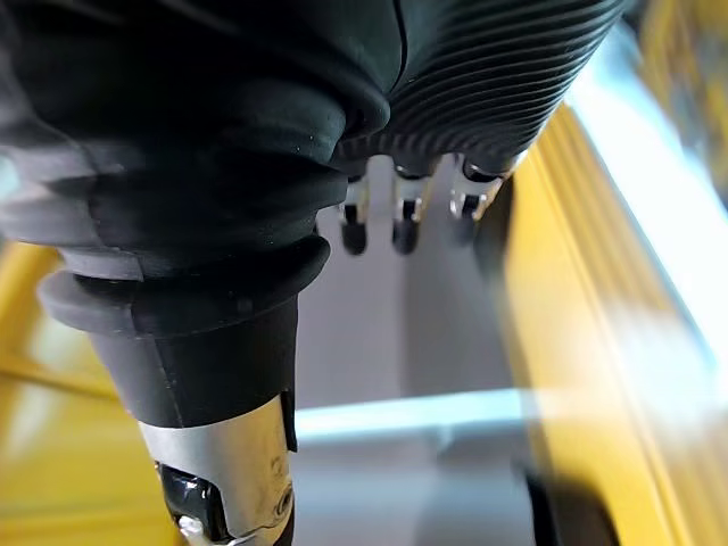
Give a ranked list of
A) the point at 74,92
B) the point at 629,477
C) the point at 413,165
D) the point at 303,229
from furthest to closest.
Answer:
the point at 629,477 > the point at 413,165 > the point at 303,229 > the point at 74,92

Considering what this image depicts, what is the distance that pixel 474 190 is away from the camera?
0.569 ft

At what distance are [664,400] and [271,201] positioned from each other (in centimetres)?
23.5

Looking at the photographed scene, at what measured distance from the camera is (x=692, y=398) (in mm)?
182

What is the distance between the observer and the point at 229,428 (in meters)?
0.08

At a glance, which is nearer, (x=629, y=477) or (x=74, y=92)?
(x=74, y=92)

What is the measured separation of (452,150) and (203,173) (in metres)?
0.09

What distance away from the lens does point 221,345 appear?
7.3 cm

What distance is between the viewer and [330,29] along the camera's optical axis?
0.171 feet

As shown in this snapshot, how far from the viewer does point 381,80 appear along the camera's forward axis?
0.07m

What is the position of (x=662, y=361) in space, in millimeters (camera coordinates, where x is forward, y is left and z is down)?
(195, -175, 43)

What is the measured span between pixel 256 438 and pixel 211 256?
0.05m

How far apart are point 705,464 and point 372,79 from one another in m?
0.24

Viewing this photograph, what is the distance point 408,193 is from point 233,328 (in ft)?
0.38

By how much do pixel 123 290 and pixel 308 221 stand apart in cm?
3.7

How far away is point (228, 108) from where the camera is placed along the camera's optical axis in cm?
5.4

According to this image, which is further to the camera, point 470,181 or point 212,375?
point 470,181

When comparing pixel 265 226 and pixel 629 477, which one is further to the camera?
pixel 629 477

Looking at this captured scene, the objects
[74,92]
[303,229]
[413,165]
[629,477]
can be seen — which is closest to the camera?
[74,92]

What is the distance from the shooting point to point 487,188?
0.17 meters

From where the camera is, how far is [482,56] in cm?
7.9

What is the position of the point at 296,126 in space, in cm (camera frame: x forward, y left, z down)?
(6.9, 1.2, -3.2)

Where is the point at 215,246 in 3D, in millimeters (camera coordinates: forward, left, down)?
(63, 26, -7)
